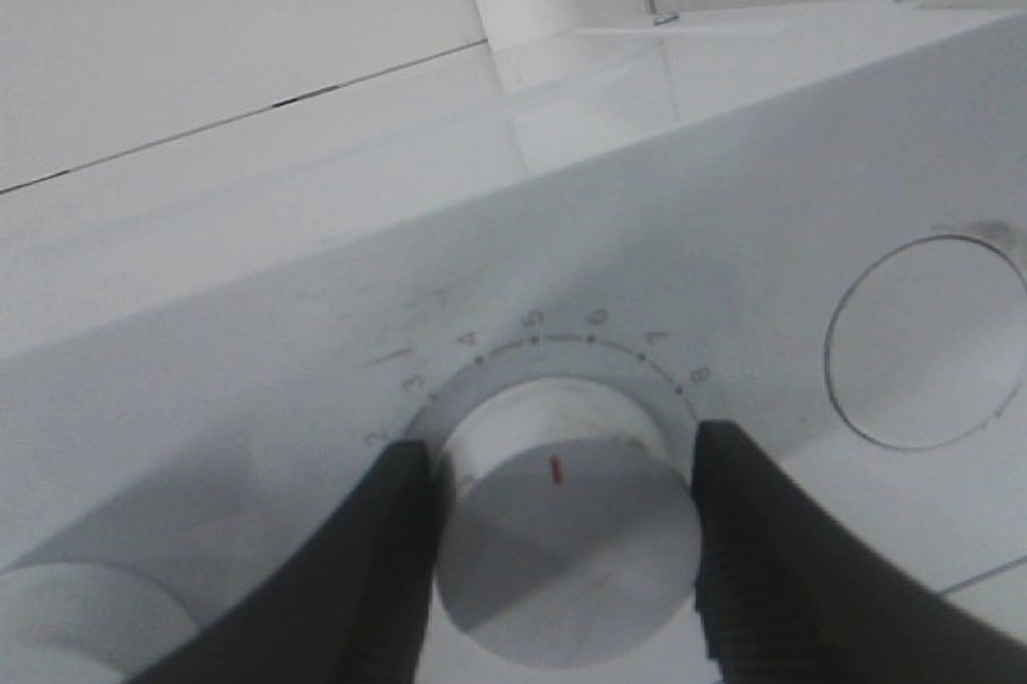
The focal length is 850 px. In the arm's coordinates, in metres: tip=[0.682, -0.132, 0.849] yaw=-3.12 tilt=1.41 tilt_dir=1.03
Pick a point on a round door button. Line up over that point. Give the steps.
Round door button: pixel (932, 342)
Where the gripper would land: (546, 499)
Gap right in the image ≈ -0.005 m, after correcting for the viewing angle (in raw pixels, the point is right of the landing spot)
Gap up in the image ≈ -0.008 m, after correcting for the viewing angle (in raw pixels, the point is above the landing spot)
Image right, in the arm's axes = (cos(yaw), sin(yaw)) = (cos(-3.12), sin(-3.12)) = (-1.000, -0.022)
Image up, in the arm's axes = (-sin(yaw), cos(yaw)) = (0.022, -1.000)
Move = gap right · image right + gap up · image up = -0.005 · (-1.000, -0.022) + (-0.008) · (0.022, -1.000) = (0.005, 0.008) m
Goal = tip + move = (0.682, -0.132) + (0.005, 0.008) = (0.687, -0.124) m
Length of the move = √(0.005² + 0.008²) = 0.009 m
Already lined up (within 0.02 m)? 0.009 < 0.02, so yes
